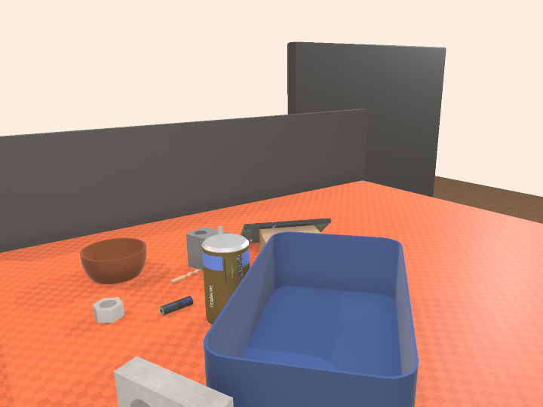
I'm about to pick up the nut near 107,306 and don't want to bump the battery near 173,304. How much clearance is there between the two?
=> 5 centimeters
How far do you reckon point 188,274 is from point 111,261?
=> 13 centimeters
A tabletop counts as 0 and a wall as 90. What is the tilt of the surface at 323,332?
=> 0°
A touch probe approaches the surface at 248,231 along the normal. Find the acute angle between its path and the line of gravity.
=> 35°
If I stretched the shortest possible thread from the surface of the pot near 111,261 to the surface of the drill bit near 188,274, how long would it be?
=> 6 centimeters
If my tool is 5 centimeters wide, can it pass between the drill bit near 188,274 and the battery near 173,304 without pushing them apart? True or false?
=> true
